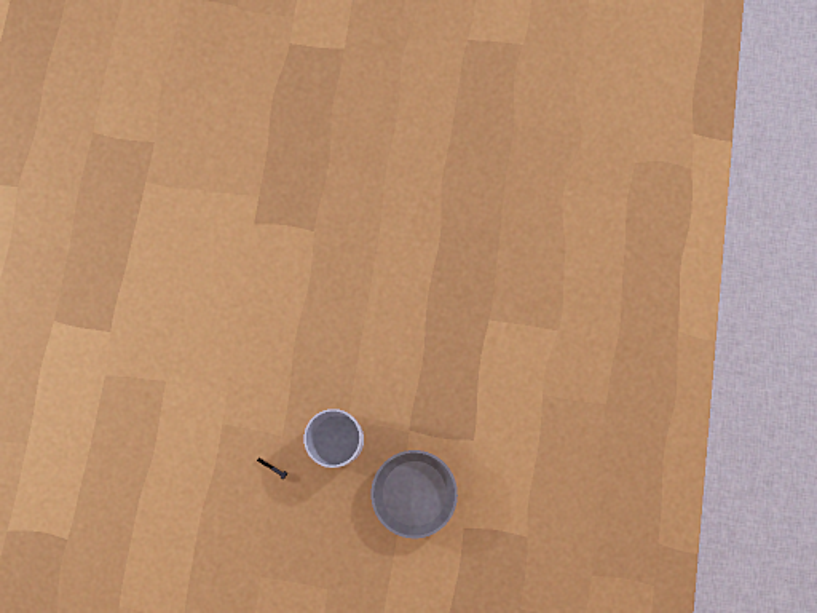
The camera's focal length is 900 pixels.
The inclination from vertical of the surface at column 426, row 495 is 90 deg.
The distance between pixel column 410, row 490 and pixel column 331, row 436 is 8.4 cm.
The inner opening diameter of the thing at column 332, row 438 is 4.5 cm.
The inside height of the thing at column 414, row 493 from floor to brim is 1.6 cm.
